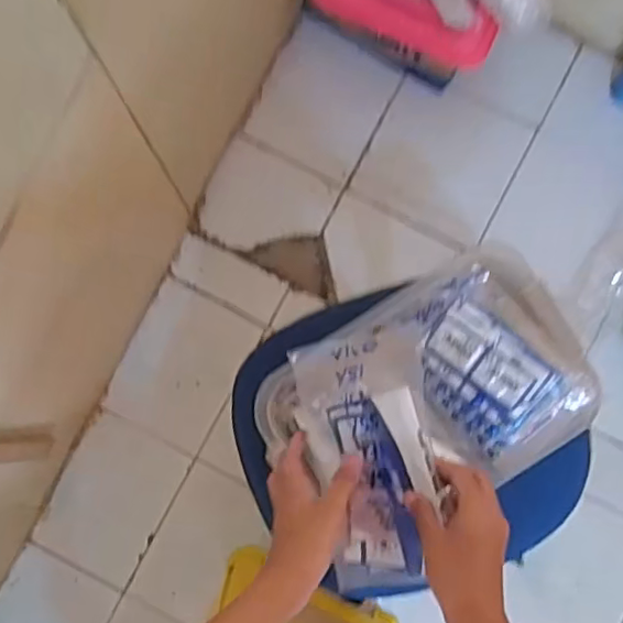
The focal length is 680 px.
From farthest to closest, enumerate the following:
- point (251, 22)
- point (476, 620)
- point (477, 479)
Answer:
point (251, 22) → point (477, 479) → point (476, 620)

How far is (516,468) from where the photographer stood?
67.9 cm

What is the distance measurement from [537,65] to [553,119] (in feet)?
0.356

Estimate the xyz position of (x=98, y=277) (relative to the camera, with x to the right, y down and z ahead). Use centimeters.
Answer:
(-31.3, -4.6, 100.5)

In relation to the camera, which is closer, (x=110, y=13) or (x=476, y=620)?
(x=476, y=620)

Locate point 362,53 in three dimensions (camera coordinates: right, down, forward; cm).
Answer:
(10.1, -50.4, 139.4)

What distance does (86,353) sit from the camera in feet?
3.541

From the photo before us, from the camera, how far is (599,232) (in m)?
1.337

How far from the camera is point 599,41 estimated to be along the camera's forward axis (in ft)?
4.349

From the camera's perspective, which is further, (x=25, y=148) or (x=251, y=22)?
(x=251, y=22)

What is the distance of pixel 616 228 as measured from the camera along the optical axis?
133.7 centimetres

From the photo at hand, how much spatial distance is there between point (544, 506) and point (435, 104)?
33.04 inches

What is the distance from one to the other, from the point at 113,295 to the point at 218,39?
447 millimetres

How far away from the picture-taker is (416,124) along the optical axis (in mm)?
1369

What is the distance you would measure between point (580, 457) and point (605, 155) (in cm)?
74.3

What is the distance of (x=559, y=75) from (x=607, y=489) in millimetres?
812

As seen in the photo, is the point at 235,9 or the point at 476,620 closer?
the point at 476,620

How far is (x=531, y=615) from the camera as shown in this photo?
4.046 ft

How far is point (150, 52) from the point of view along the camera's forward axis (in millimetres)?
982

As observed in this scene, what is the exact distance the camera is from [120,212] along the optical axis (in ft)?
3.246

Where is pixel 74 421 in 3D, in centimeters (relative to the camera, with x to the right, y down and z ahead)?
(-42.4, 19.8, 119.7)

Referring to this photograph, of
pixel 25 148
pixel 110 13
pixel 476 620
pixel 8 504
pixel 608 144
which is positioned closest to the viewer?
pixel 476 620

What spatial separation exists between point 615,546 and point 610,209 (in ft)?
2.129
